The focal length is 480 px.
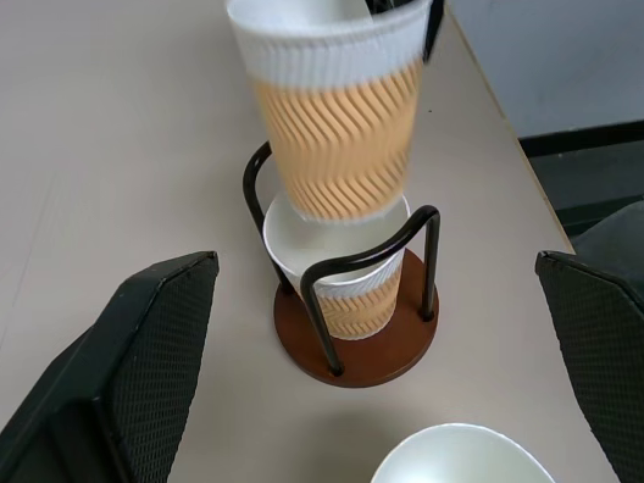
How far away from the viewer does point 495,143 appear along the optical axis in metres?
0.379

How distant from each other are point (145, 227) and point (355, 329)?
0.198m

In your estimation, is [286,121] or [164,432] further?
[286,121]

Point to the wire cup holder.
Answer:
(355, 339)

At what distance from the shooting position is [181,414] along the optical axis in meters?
0.082

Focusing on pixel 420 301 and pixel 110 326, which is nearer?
pixel 110 326

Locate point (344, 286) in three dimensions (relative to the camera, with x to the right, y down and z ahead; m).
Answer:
(0.010, 0.020, 0.221)

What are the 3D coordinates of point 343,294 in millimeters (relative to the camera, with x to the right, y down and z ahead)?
(10, 25, 229)

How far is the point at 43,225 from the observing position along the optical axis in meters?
0.398

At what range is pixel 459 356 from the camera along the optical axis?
0.287 meters

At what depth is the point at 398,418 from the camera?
27.1 cm

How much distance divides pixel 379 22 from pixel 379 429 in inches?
8.43

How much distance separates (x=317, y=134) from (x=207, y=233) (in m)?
0.218

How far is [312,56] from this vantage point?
14.2 centimetres

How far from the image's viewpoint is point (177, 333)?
0.263 feet

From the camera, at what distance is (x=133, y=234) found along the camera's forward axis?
376 millimetres

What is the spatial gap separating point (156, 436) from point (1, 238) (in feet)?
1.330

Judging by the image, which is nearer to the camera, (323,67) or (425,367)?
(323,67)
